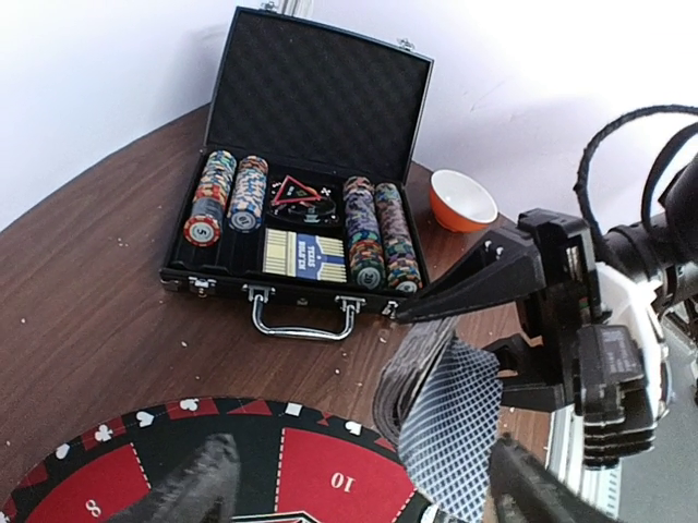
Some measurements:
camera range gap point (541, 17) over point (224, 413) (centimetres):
17.1
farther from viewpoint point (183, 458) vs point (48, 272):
point (48, 272)
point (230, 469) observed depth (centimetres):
9.3
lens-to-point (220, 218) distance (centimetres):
38.1
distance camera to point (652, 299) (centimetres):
15.3
